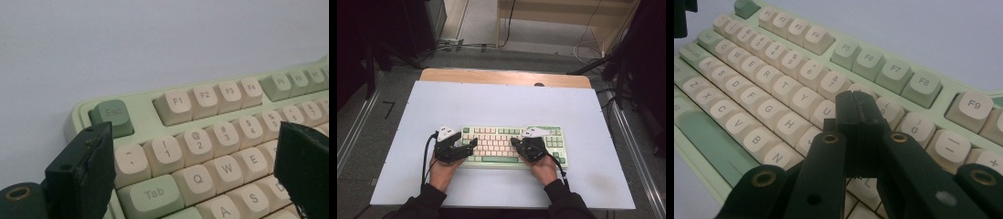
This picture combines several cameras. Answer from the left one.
Please work out how wide the Tab key near (154, 194) is. Answer in m.
Answer: 0.016 m
The Tab key near (154, 194) is how far from the camera in m?
Answer: 0.117 m
wondering how long the Tab key near (154, 194) is
Answer in m.
Answer: 0.026 m
